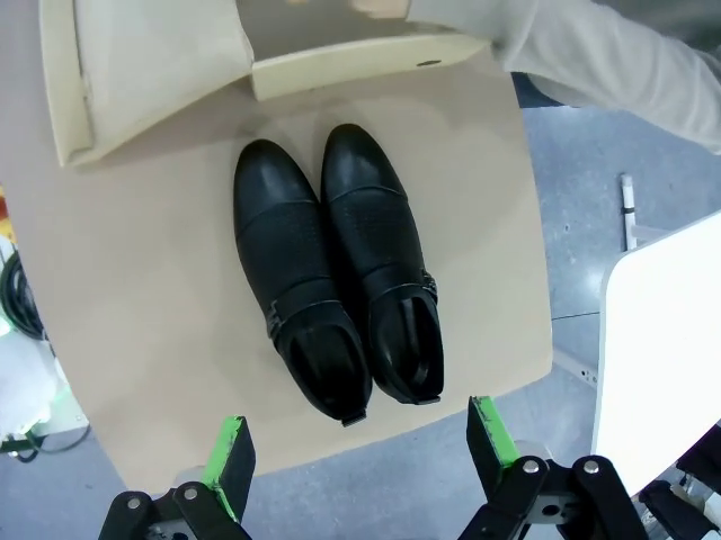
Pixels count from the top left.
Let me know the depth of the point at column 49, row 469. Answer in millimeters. 1319 millimetres
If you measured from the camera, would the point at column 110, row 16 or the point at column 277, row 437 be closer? the point at column 110, row 16
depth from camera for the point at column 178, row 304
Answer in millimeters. 399 millimetres
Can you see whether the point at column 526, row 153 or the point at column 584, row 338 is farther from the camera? the point at column 584, row 338
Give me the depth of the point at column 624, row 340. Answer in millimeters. 536 millimetres
